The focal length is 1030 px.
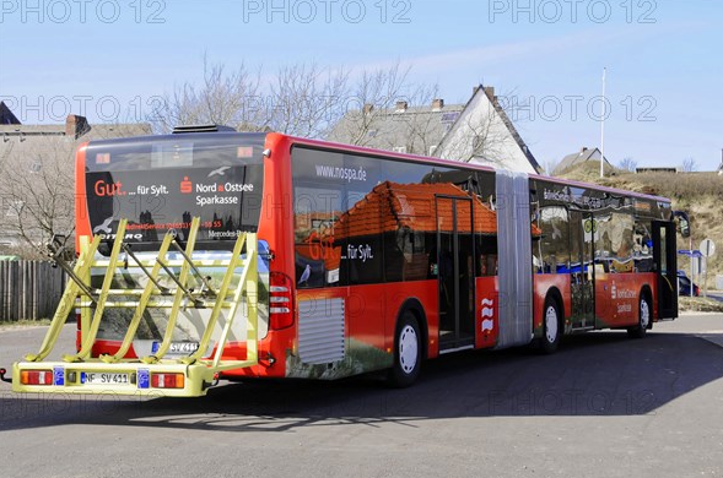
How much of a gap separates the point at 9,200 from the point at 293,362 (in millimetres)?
25685

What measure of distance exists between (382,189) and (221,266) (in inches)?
112

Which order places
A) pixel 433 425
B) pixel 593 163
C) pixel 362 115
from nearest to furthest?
pixel 433 425
pixel 362 115
pixel 593 163

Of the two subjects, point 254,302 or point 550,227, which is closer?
point 254,302

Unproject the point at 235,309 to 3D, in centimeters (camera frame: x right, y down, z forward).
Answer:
(-131, 73, 1067)

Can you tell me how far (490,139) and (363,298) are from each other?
36.1m

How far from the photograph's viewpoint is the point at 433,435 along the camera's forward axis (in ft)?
33.2

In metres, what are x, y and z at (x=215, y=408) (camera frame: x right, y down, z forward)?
(-1.70, 1.98, 12.00)

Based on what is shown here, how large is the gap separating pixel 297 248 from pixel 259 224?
504 millimetres

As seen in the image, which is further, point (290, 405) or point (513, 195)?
point (513, 195)

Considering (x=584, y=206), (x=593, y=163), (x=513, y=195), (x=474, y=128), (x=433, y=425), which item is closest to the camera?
(x=433, y=425)

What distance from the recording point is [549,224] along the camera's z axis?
18.6m

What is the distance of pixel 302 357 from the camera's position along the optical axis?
11.3 metres

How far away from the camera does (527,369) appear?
1625 cm

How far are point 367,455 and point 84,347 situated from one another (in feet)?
12.9

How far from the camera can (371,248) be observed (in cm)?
1277

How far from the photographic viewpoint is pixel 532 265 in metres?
17.8

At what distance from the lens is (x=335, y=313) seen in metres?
11.9

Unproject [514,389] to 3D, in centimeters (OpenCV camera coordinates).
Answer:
(206, 202, 1382)

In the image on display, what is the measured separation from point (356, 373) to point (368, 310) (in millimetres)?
786

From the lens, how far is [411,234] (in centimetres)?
1377

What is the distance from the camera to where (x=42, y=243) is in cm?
3339
